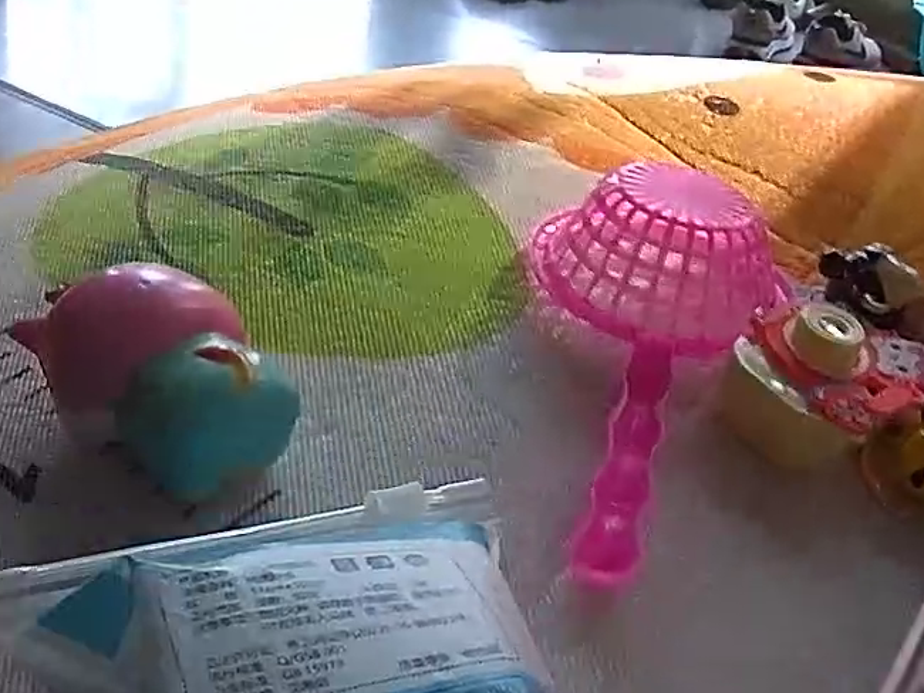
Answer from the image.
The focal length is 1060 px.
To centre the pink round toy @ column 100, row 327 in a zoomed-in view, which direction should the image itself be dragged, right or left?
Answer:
right
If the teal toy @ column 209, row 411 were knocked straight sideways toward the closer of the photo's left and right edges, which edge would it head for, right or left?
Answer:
left
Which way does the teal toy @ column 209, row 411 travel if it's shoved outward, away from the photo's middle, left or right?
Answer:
left
